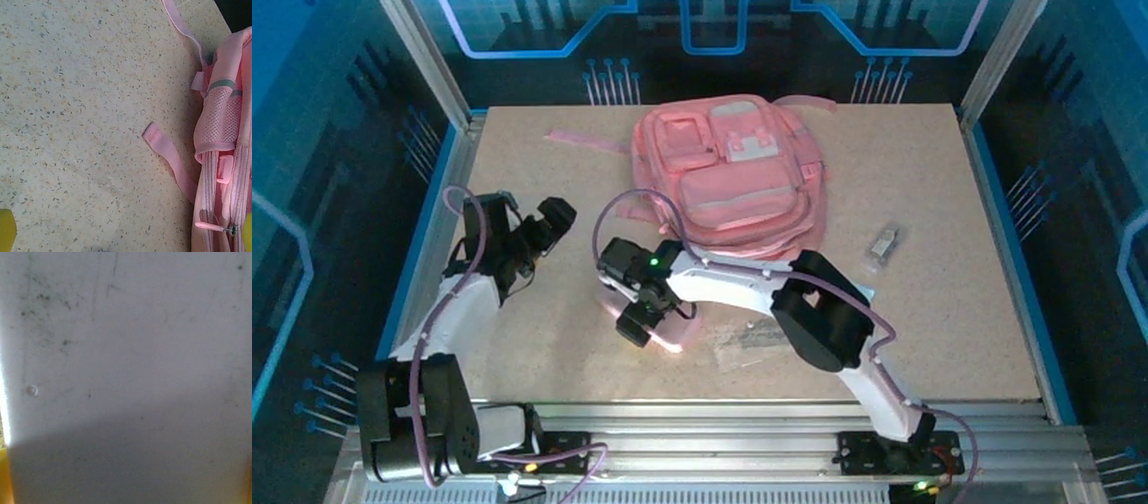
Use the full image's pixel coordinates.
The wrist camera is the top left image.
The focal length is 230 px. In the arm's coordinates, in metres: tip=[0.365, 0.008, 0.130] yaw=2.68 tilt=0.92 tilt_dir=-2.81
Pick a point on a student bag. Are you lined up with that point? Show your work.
Student bag: at (249, 146)
Where the gripper would land if lowered straight down: (27, 197)
Error right in the picture ≈ 0.230 m
Error up in the picture ≈ 0.052 m
Picture right, in the arm's axes = (cos(yaw), sin(yaw)) = (cos(2.68), sin(2.68)) = (-0.895, 0.445)
Picture up, in the arm's axes = (-sin(yaw), cos(yaw)) = (-0.445, -0.895)
Move = error right × picture right + error up × picture up = 0.230 × (-0.895, 0.445) + 0.052 × (-0.445, -0.895) = (-0.229, 0.056) m
Goal = tip + move = (0.365, 0.008) + (-0.229, 0.056) = (0.136, 0.064) m
Distance to move = √((-0.229)² + 0.056²) = 0.236 m
Lined up (within 0.02 m)? 0.236 ≥ 0.02, so no
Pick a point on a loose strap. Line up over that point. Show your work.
Loose strap: at (166, 154)
Where the gripper would land if lowered straight down: (27, 197)
Error right in the picture ≈ 0.167 m
Error up in the picture ≈ 0.042 m
Picture right, in the arm's axes = (cos(yaw), sin(yaw)) = (cos(2.68), sin(2.68)) = (-0.895, 0.445)
Picture up, in the arm's axes = (-sin(yaw), cos(yaw)) = (-0.445, -0.895)
Move = error right × picture right + error up × picture up = 0.167 × (-0.895, 0.445) + 0.042 × (-0.445, -0.895) = (-0.168, 0.037) m
Goal = tip + move = (0.365, 0.008) + (-0.168, 0.037) = (0.197, 0.045) m
Distance to move = √((-0.168)² + 0.037²) = 0.172 m
Lined up already (within 0.02 m)? 0.172 ≥ 0.02, so no
